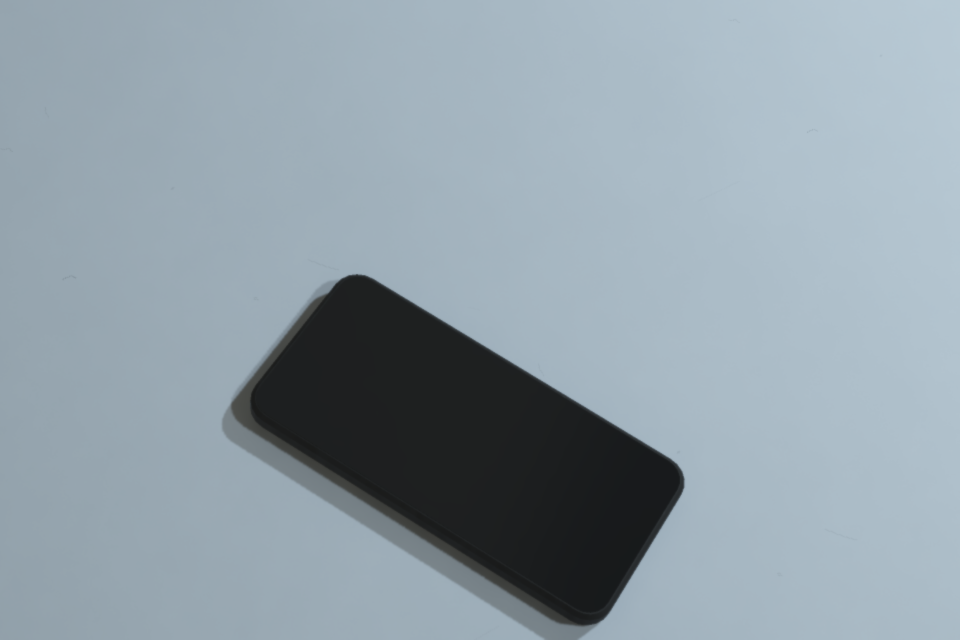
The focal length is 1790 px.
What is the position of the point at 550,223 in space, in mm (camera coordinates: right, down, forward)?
(26, -36, 662)

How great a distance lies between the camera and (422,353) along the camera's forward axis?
61.9 cm

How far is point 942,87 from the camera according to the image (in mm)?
719

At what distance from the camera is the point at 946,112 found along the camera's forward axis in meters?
0.713

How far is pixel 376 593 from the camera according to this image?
0.583 meters

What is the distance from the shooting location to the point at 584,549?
0.592 m

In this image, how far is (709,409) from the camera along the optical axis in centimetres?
63.3

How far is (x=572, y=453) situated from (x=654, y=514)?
1.36 inches

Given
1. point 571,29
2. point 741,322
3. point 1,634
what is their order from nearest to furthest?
point 1,634 → point 741,322 → point 571,29

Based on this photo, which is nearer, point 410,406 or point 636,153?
point 410,406

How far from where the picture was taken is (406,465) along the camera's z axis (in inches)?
23.53

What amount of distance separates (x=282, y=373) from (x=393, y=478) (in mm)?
53

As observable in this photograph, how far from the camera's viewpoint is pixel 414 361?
0.617 meters

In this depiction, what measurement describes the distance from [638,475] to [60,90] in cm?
25.6

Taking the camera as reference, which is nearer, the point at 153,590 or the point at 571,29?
the point at 153,590

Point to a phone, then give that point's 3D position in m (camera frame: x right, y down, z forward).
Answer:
[469,447], at (-0.004, 0.043, 0.604)

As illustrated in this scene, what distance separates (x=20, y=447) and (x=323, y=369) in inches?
4.08

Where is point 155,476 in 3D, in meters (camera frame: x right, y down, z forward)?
(-0.108, 0.052, 0.593)
